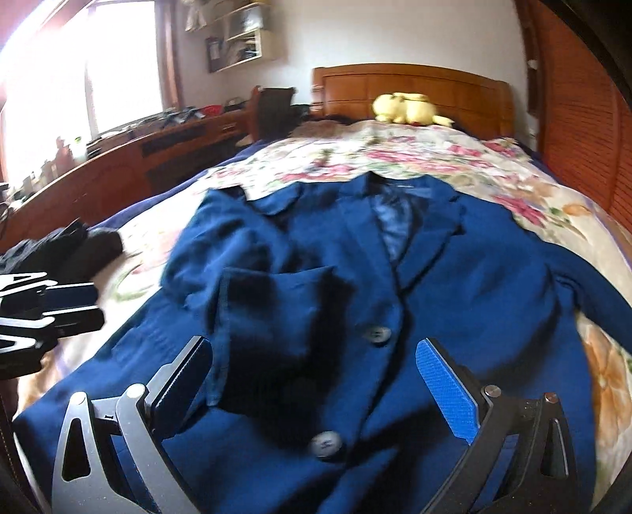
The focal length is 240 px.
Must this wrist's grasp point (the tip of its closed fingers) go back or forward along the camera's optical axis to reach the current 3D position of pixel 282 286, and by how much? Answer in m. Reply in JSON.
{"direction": "forward", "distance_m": 0.066}

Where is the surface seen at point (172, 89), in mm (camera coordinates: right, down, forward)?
(-1047, -1310, 1180)

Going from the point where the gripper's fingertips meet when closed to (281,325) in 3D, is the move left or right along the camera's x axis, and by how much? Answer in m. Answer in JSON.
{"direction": "left", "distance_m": 0.026}

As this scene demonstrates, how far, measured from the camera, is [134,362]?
157mm

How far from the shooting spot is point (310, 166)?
614 mm

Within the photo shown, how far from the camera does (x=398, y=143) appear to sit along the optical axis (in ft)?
3.038

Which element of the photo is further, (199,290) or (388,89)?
(388,89)

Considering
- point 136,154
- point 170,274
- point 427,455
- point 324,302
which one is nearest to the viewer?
point 427,455

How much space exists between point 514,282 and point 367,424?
211 mm

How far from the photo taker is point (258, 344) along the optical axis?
143mm

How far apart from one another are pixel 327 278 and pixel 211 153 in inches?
60.01

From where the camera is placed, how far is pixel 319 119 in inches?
54.27

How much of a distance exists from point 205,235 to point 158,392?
244 mm

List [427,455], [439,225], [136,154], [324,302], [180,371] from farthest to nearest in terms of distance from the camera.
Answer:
[136,154] > [439,225] > [324,302] > [427,455] > [180,371]

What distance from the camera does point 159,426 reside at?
0.055 metres

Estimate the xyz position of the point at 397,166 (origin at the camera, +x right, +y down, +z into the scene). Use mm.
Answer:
(226, -284, 611)

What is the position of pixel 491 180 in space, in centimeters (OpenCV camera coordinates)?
(45.7, -23.2, 48.8)

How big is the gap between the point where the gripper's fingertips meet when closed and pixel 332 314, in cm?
7.1

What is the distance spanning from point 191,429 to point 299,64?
2072 millimetres

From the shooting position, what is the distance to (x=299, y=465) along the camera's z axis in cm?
10.1

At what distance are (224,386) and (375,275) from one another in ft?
0.572

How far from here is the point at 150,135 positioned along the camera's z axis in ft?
2.941

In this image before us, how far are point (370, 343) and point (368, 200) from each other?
0.273m

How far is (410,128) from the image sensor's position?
106.6 cm

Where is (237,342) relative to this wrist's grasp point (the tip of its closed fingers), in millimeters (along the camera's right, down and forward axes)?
(-47, 7, 6)

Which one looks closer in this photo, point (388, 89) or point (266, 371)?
point (266, 371)

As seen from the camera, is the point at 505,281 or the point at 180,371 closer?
the point at 180,371
